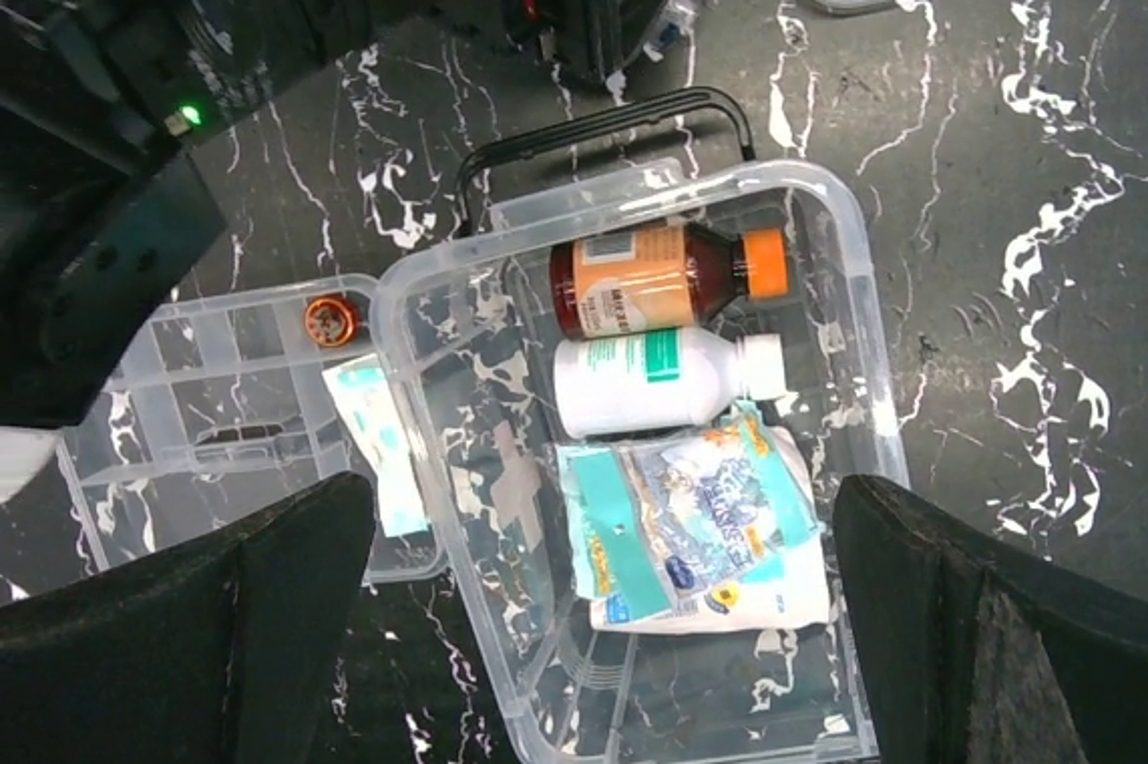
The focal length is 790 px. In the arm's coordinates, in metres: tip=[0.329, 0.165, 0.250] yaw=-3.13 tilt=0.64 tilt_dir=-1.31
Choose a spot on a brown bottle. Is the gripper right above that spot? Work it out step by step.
Brown bottle: pixel (650, 276)
Going straight down, the gripper lands at: (696, 322)
Offset right in the image ≈ -0.020 m
Offset up in the image ≈ 0.020 m
Image right, in the arm's axes = (cos(yaw), sin(yaw)) = (cos(-3.13), sin(-3.13)) = (-1.000, -0.012)
Image up, in the arm's axes = (-sin(yaw), cos(yaw)) = (0.012, -1.000)
Move = offset right * image right + offset up * image up = -0.020 * (-1.000, -0.012) + 0.020 * (0.012, -1.000) = (0.020, -0.020) m
Goal = tip + move = (0.329, 0.165) + (0.020, -0.020) = (0.349, 0.145) m
Distance to move = sqrt(0.020^2 + (-0.020)^2) = 0.028 m
Lined up (within 0.02 m)? 0.028 >= 0.02, so no
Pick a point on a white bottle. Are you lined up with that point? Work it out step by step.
White bottle: pixel (672, 376)
Going straight down, the gripper lands at: (696, 322)
Offset right in the image ≈ -0.009 m
Offset up in the image ≈ -0.022 m
Image right, in the arm's axes = (cos(yaw), sin(yaw)) = (cos(-3.13), sin(-3.13)) = (-1.000, -0.012)
Image up, in the arm's axes = (-sin(yaw), cos(yaw)) = (0.012, -1.000)
Move = offset right * image right + offset up * image up = -0.009 * (-1.000, -0.012) + (-0.022) * (0.012, -1.000) = (0.009, 0.022) m
Goal = tip + move = (0.329, 0.165) + (0.009, 0.022) = (0.338, 0.187) m
Distance to move = sqrt(0.009^2 + 0.022^2) = 0.024 m
Lined up (within 0.02 m)? 0.024 >= 0.02, so no
